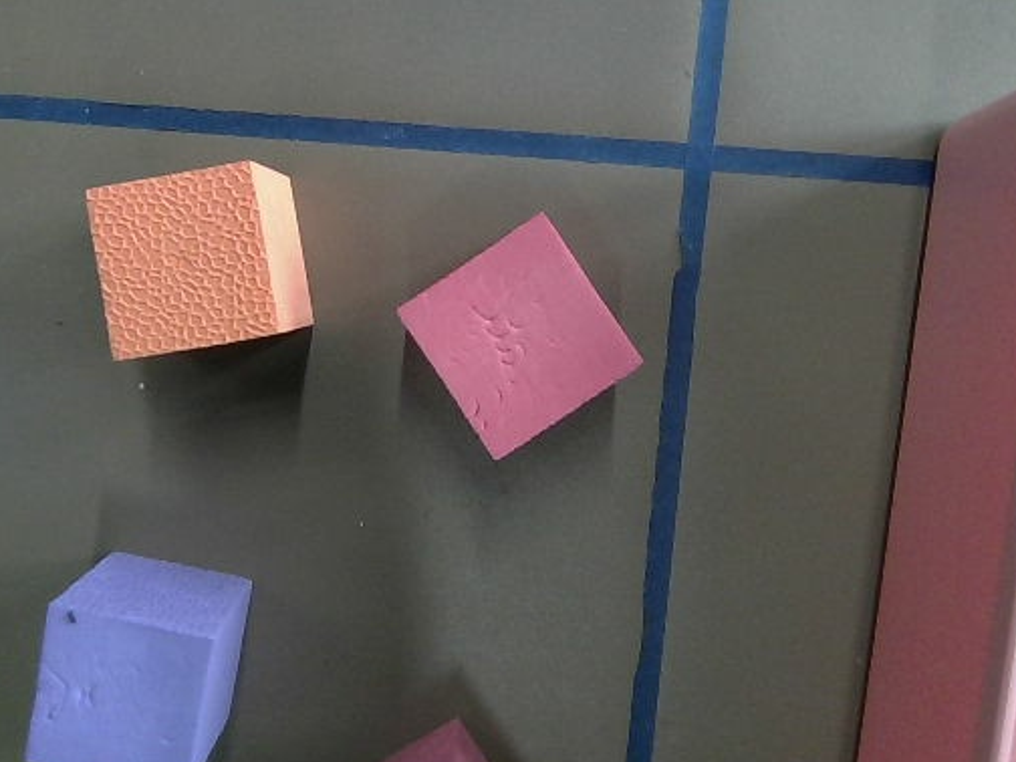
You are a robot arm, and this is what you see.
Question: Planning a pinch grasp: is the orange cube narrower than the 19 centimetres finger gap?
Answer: yes

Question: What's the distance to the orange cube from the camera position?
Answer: 31.8 centimetres

